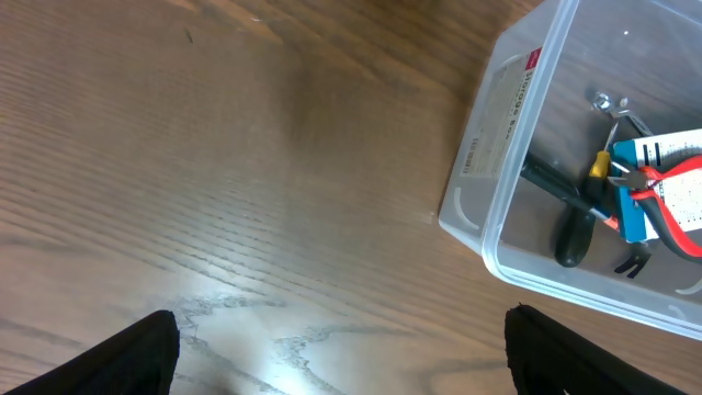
the container at pixel (482, 224) distance from viewpoint	0.195 metres
the container at pixel (482, 224) sideways correction	Right: 0.070 metres
